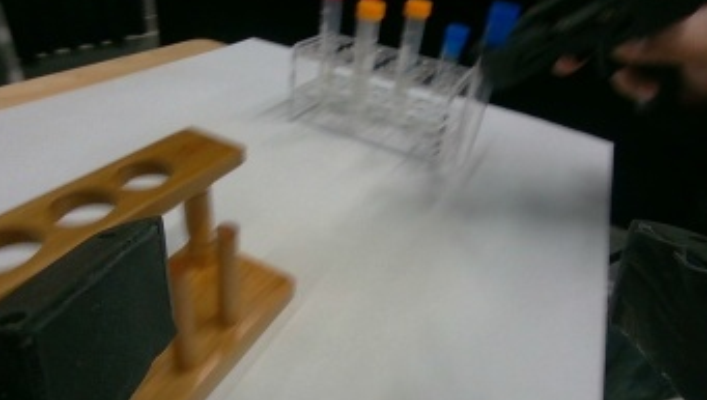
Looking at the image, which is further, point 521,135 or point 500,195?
point 521,135

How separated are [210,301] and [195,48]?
0.541 m

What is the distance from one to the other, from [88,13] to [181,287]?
2545mm

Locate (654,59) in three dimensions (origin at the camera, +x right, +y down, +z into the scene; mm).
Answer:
(184, -86, 280)

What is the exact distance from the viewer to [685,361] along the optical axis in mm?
72

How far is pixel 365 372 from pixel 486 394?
0.060 meters

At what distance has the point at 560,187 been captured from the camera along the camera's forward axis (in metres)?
0.408

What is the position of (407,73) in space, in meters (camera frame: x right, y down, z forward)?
(0.049, -0.116, 0.419)

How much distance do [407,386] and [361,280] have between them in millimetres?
74

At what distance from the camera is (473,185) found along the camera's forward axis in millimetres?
390

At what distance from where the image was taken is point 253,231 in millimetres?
300

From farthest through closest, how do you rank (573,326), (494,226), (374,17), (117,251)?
(374,17), (494,226), (573,326), (117,251)

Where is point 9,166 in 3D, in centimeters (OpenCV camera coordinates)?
(-25.1, -2.4, 32.4)

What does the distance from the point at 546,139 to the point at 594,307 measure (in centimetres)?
26.0

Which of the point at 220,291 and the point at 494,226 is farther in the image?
the point at 494,226

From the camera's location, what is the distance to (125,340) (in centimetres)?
7.2

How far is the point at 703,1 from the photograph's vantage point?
0.252 m

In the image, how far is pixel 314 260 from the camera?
0.283 m

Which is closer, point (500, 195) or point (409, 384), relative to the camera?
point (409, 384)

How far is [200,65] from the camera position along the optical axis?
55.0 cm

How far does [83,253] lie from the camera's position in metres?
0.072

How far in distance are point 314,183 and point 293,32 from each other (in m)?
1.047

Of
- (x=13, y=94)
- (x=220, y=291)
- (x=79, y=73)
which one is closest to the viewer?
(x=220, y=291)
